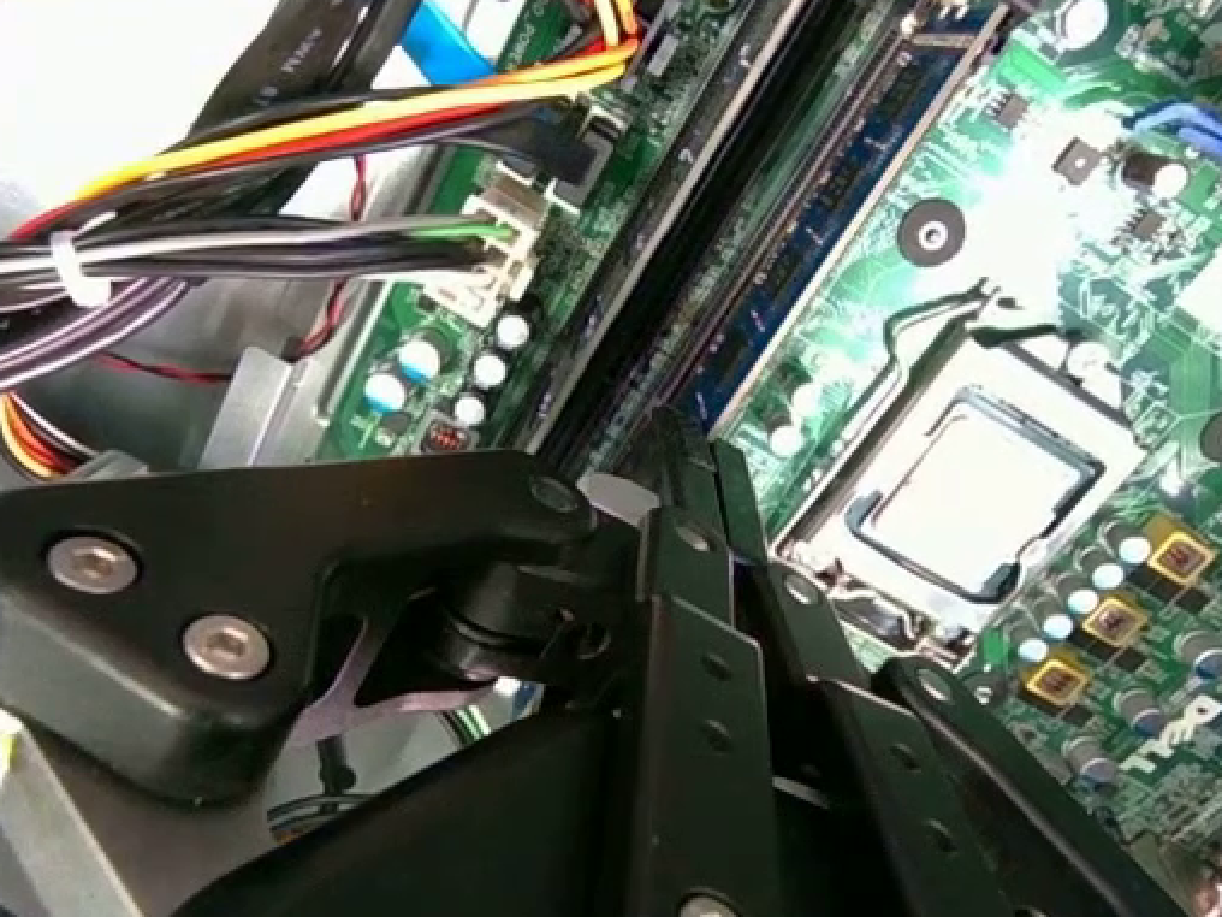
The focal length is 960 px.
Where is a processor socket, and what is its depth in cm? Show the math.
Location: (994, 451)
Endpoints: (899, 603), (1060, 338)
Apparent span = √((1060 - 899)² + (603 - 338)²) = 310 px
Actual span ≈ 6.1 cm
Depth = focal length × actual span / apparent span = 960 × 6.1 / 310 = 18.9 cm
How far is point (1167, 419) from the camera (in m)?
0.185
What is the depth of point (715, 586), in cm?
11.6
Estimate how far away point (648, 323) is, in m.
0.177
